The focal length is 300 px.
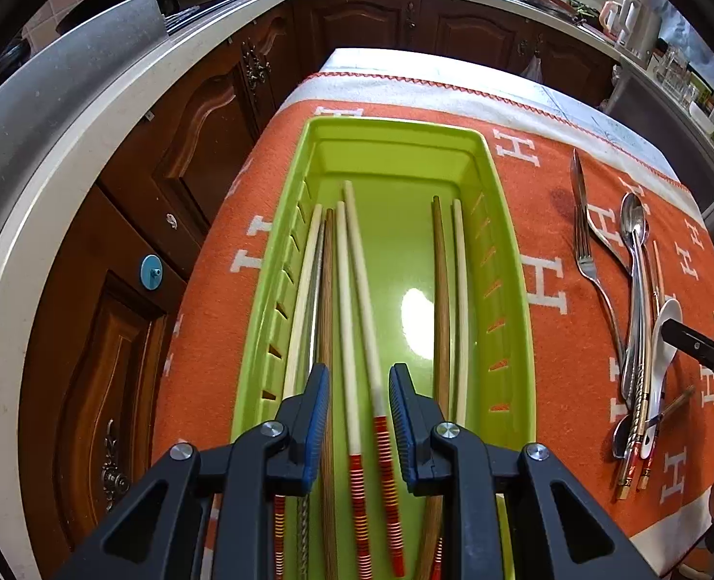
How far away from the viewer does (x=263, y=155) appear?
231mm

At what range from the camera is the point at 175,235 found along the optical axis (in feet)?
0.98

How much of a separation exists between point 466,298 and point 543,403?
7.9cm

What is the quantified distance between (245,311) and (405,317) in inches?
3.60

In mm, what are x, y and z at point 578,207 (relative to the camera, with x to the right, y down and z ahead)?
(183, -69, 191)

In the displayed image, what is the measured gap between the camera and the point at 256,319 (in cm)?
11.5

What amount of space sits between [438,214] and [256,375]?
14.7cm

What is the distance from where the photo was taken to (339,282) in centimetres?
16.9

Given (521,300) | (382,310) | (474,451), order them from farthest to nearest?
1. (382,310)
2. (521,300)
3. (474,451)

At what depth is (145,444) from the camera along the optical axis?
22.2 cm

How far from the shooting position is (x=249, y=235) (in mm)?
188

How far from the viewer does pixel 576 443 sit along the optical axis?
0.417ft

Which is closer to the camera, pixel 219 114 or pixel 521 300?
pixel 521 300

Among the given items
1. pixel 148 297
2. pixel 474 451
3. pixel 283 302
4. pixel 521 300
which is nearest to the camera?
pixel 474 451

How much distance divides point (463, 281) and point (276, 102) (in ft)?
2.15

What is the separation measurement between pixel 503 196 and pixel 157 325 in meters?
0.34

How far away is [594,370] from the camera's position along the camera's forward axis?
5.75 inches

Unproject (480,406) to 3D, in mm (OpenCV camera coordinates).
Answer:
(64, 59, 137)

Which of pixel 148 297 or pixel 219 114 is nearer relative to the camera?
pixel 148 297

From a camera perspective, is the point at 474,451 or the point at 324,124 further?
the point at 324,124

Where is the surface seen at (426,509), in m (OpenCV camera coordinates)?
(0.035, 0.109, 0.117)

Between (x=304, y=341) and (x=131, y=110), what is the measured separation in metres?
0.24

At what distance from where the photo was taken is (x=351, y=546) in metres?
0.11
